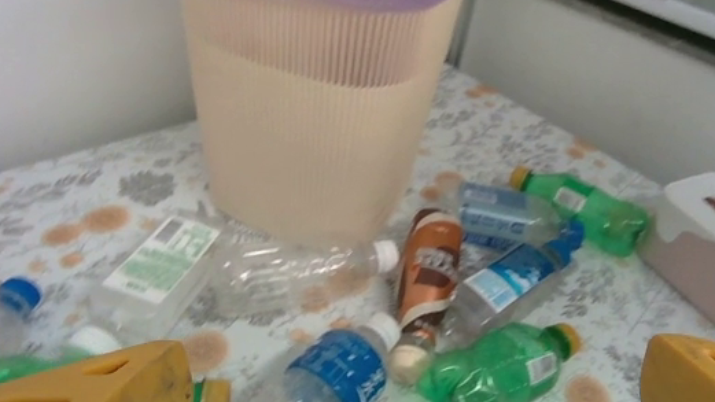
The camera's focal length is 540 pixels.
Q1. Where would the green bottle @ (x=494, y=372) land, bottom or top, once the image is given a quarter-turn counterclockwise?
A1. Top

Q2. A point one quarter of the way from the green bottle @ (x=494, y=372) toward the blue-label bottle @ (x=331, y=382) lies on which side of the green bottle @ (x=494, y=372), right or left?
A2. Left

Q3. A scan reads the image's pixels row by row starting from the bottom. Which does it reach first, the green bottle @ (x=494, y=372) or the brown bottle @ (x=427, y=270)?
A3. The green bottle

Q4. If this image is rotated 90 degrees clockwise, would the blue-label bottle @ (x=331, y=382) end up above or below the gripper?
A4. Above

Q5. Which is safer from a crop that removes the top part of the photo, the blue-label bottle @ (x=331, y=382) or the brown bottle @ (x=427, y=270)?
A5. The blue-label bottle

